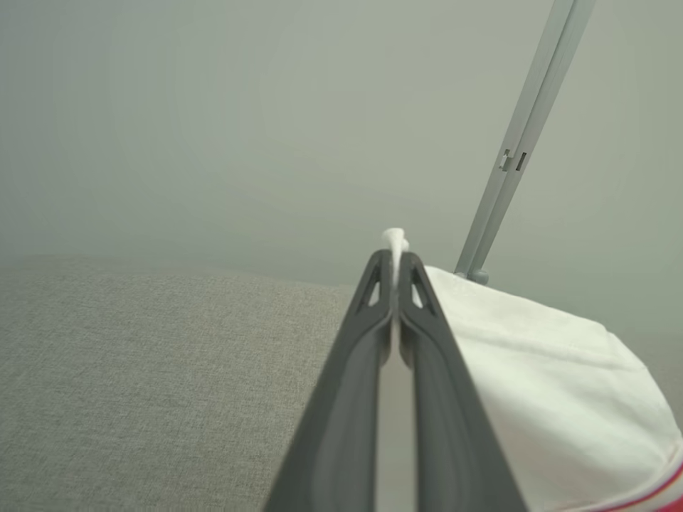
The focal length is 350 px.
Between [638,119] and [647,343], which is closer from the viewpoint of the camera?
[647,343]

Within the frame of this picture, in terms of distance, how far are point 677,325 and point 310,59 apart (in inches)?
41.21

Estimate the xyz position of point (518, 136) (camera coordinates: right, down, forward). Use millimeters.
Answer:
(296, -200, 543)

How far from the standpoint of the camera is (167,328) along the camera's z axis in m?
0.284

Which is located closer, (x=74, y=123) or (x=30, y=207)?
(x=74, y=123)

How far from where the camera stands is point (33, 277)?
1.051ft

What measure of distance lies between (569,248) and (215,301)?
669 millimetres

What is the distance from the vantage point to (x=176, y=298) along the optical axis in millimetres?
318

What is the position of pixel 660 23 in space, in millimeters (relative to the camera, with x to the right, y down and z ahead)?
(497, -367, 453)

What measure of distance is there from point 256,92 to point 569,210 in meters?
0.590

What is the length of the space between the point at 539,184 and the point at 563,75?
7.24 inches

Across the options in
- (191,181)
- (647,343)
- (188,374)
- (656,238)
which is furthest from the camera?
(656,238)

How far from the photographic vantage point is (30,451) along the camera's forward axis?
195 millimetres

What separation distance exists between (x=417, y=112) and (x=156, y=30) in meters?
0.379

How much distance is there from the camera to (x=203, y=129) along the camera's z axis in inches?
21.47

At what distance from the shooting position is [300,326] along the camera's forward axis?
307 millimetres

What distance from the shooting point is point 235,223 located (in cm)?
62.5

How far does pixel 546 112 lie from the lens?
20.71 inches

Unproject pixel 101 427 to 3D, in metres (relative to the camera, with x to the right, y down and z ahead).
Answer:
(-0.136, 0.098, 0.211)

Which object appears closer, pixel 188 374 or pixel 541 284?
pixel 188 374

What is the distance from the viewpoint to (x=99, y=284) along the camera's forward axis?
0.323m

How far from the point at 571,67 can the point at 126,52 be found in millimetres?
659

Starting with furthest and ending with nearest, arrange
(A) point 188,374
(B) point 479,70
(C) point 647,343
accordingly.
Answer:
(B) point 479,70 → (C) point 647,343 → (A) point 188,374
